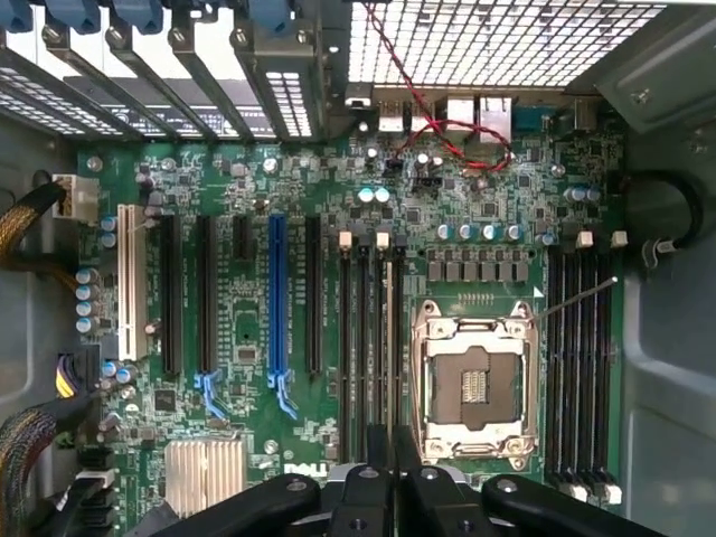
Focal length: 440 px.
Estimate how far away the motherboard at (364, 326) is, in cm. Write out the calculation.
True span ≈ 32.0 cm
Edge pixels: (83, 340), (620, 315)
Apparent span = √((620 - 83)² + (340 - 315)²) = 538 px
Distance from the camera = focal length · true span / apparent span = 440 · 32.0 / 538 = 26.2 cm
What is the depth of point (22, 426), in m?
0.180
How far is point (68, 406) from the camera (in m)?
0.196
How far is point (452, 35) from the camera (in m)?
0.169
